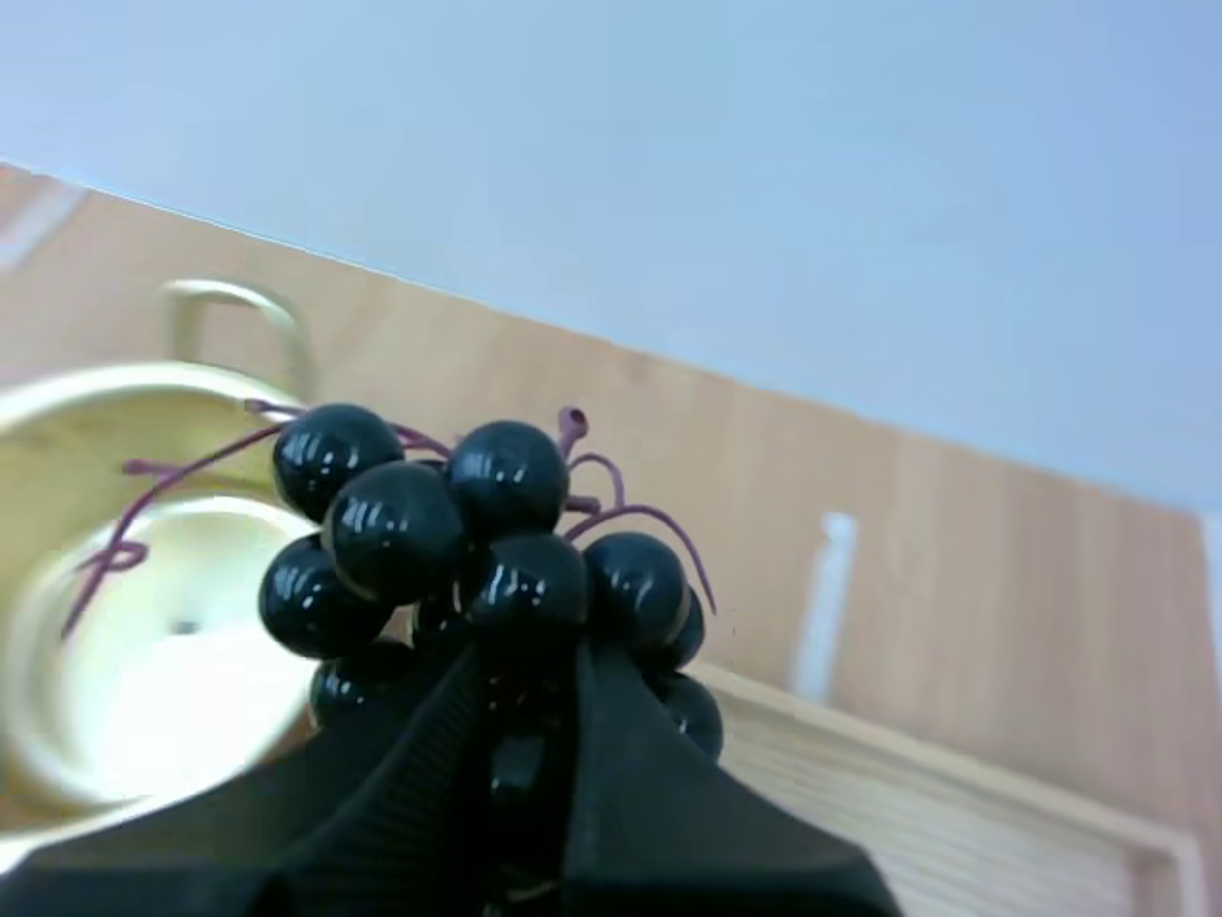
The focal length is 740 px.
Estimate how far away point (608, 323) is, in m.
0.354
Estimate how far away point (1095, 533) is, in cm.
31.9
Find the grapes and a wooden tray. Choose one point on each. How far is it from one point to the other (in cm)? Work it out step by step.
Grapes: pixel (447, 526), depth ~ 11.1 cm
Wooden tray: pixel (953, 812), depth ~ 25.3 cm
Gap across the image ~ 18.0 cm
Depth gap = 25.3 - 11.1 = 14.2 cm
Distance = sqrt(gap across the image**2 + depth gap**2) = sqrt(18.0**2 + 14.2**2) = 22.9 cm
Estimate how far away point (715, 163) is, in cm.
26.4
